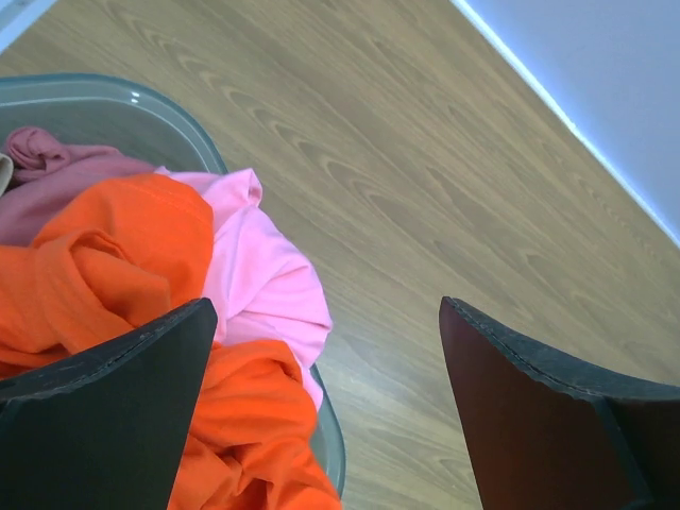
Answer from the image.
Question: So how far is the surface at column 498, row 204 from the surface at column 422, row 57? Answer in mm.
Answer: 206

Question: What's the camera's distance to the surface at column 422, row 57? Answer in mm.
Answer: 505

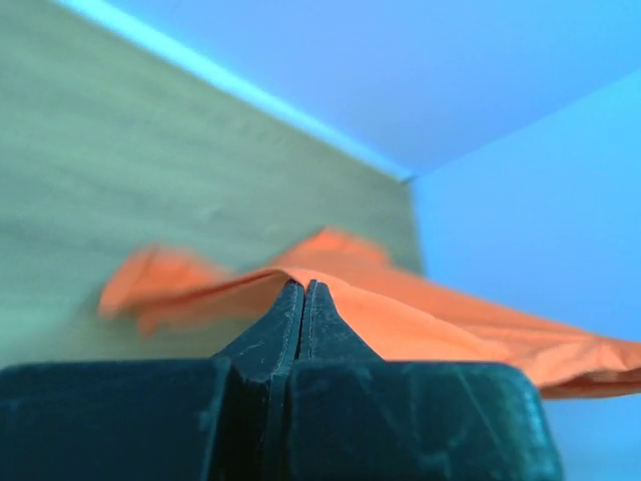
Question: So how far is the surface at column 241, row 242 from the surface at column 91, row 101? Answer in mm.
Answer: 264

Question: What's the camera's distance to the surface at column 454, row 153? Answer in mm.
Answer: 920

